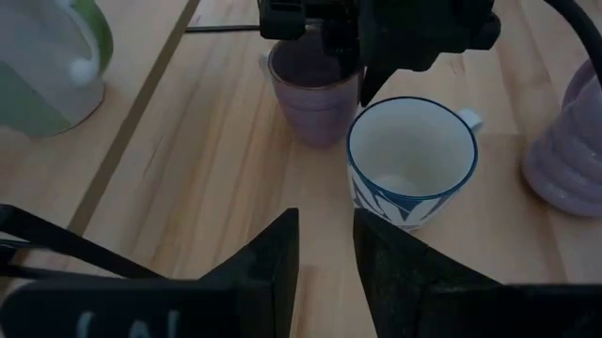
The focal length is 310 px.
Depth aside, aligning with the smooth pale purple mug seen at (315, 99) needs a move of 0 millimeters left and 26 millimeters up.
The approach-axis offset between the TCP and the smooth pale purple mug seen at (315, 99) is 163 millimeters.
